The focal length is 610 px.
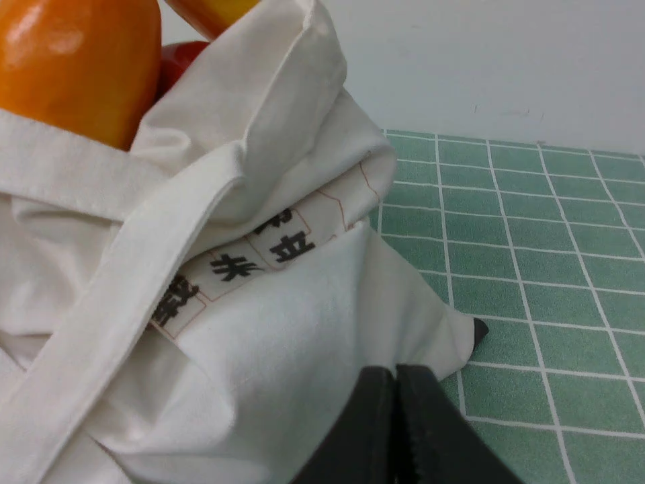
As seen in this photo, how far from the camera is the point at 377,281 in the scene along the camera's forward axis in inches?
9.25

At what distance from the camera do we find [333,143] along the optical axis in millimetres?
181

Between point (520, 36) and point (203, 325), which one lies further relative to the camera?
point (520, 36)

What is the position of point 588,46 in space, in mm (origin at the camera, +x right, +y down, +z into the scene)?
(235, -173, 529)

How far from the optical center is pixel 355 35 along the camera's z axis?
537 mm

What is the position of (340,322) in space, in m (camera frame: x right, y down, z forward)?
(0.006, 0.027, 0.202)

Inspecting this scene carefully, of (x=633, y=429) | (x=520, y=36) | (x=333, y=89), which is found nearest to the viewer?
(x=633, y=429)

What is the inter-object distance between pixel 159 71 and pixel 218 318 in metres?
0.107

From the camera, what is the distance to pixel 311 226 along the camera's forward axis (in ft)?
0.650

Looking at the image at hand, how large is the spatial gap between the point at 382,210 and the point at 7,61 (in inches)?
12.50

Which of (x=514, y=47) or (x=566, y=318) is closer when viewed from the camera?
(x=566, y=318)

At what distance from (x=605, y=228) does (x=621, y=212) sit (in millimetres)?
36

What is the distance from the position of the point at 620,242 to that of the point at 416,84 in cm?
22.8

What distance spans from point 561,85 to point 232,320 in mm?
477

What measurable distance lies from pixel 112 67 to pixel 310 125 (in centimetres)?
8.6

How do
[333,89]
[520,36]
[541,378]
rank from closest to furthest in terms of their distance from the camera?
[333,89] < [541,378] < [520,36]

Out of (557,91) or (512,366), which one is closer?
(512,366)

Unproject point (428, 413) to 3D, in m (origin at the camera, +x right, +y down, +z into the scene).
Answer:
(0.015, 0.023, 0.083)

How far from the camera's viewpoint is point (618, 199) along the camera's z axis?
1.756ft

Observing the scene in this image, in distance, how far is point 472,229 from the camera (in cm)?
47.5

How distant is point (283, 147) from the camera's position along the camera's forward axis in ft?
0.544

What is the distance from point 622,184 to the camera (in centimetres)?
56.1

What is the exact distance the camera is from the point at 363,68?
21.90 inches
